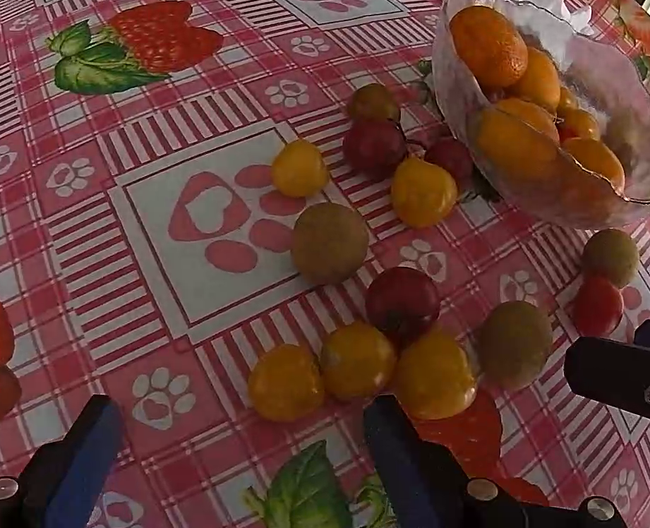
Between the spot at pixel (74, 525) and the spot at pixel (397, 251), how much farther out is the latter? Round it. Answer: 3 inches, approximately.
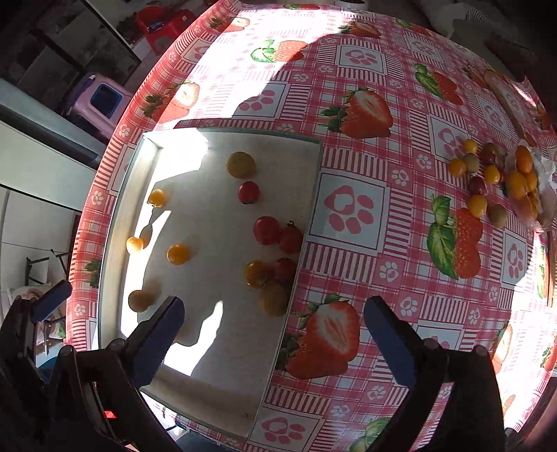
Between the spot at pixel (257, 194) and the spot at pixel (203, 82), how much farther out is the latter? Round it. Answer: 2 inches, approximately.
